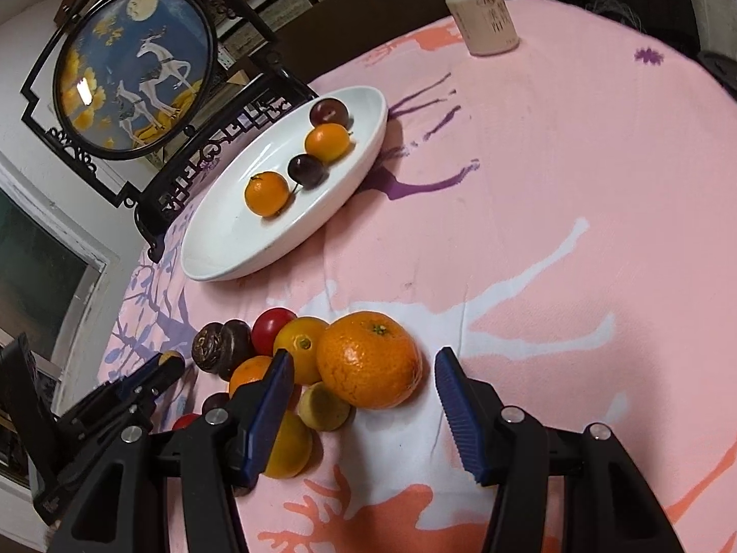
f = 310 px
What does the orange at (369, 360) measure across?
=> 4.3 cm
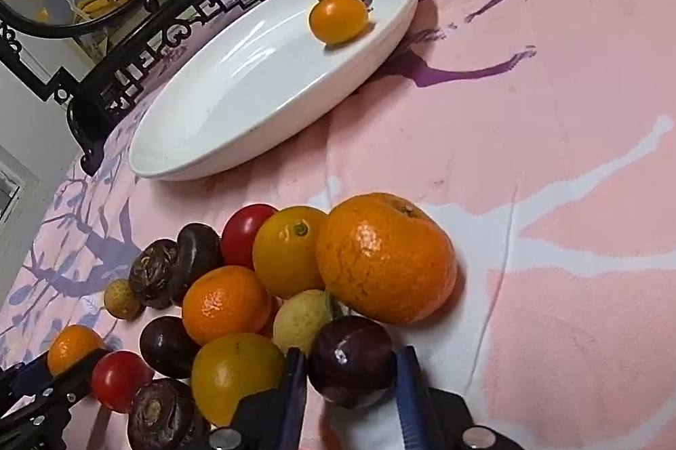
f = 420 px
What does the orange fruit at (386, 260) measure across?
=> 4.4 cm
